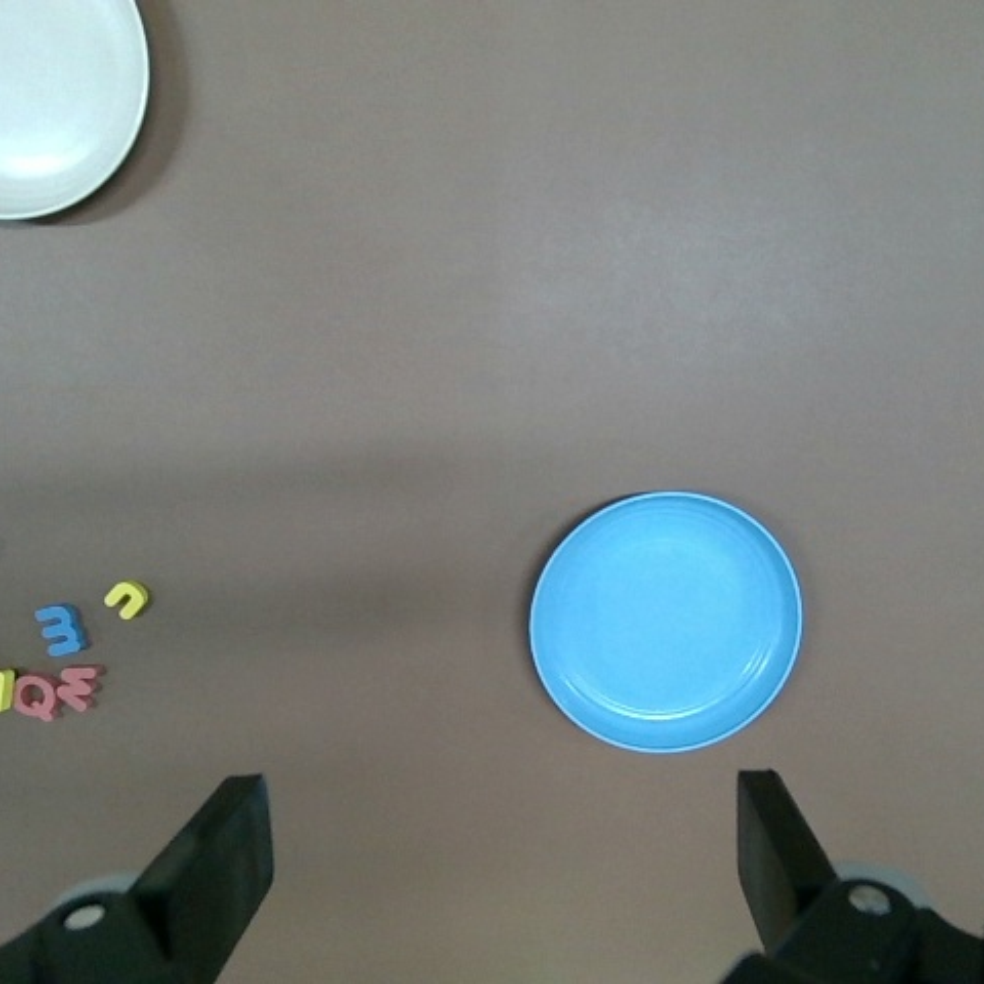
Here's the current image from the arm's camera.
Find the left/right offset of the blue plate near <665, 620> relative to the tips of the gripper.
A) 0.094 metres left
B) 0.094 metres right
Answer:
B)
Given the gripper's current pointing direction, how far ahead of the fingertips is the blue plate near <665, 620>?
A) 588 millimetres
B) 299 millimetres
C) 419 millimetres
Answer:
C)
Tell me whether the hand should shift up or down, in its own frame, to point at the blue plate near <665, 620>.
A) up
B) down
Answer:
B)
